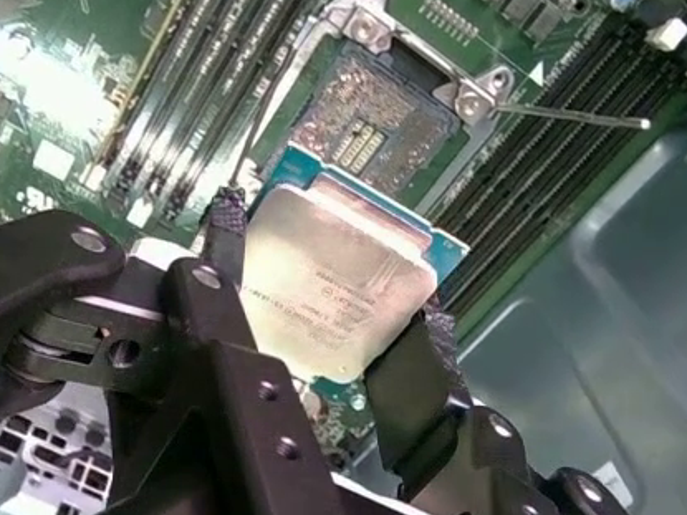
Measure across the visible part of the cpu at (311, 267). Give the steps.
Actual span ~ 4.2 cm
Edge pixels: (245, 228), (406, 324)
Apparent span = sqrt((406 - 245)**2 + (324 - 228)**2) = 187 px
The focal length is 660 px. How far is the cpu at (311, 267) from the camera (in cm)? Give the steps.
Distance from the camera = focal length * actual span / apparent span = 660 * 4.2 / 187 = 14.8 cm
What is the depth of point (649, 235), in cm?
22.7
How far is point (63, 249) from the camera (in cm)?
9.9
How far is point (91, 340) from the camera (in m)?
0.102
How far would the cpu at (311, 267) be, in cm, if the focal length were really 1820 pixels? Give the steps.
Distance from the camera = focal length * actual span / apparent span = 1820 * 4.2 / 187 = 40.9 cm
